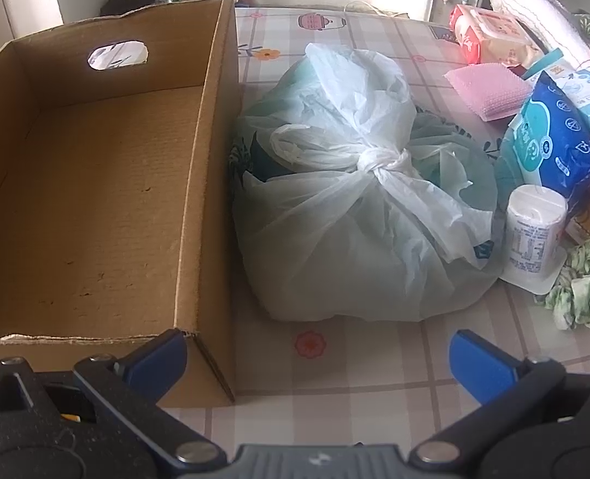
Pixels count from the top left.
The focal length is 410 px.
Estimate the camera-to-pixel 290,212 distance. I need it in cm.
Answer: 24.8 cm
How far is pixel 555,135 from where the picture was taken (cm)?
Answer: 29.8 cm
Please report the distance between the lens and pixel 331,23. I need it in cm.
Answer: 58.3 cm
